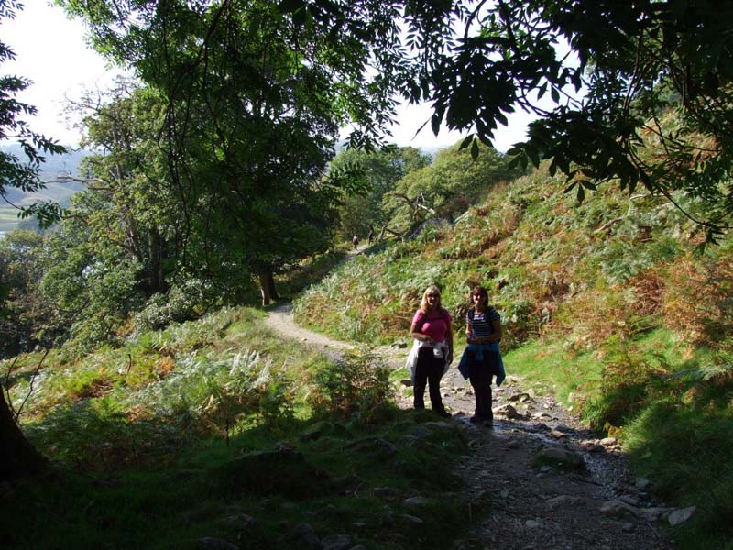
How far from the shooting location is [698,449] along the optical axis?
4645mm

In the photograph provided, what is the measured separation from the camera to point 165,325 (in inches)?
856

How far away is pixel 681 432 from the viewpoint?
495 cm

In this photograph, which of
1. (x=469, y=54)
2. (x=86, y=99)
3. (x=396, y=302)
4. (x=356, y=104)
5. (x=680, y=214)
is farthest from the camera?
(x=86, y=99)

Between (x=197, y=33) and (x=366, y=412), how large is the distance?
16.2ft

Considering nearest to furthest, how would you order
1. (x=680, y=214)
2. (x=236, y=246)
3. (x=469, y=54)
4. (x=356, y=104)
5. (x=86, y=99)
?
1. (x=469, y=54)
2. (x=236, y=246)
3. (x=356, y=104)
4. (x=680, y=214)
5. (x=86, y=99)

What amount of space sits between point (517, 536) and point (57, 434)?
4871 mm

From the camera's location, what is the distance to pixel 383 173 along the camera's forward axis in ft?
173

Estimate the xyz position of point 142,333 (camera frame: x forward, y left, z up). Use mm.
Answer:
(21031, 9534, -2476)

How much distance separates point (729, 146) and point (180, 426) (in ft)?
22.5

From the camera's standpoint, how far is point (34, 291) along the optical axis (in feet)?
117

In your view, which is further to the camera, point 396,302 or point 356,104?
point 396,302

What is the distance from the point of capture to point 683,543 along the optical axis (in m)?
3.52

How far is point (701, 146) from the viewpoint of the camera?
473 inches

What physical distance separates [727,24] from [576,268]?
965 centimetres

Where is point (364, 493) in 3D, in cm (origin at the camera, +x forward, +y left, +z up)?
(394, 2, -174)

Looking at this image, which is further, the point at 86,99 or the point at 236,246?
the point at 86,99

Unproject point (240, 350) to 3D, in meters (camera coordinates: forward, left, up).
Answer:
(12.24, 3.12, -1.87)

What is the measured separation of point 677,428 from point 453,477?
2.44 m

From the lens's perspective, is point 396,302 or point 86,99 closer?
point 396,302

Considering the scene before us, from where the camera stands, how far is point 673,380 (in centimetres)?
600

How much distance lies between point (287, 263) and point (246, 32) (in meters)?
22.6

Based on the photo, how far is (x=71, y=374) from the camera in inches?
549
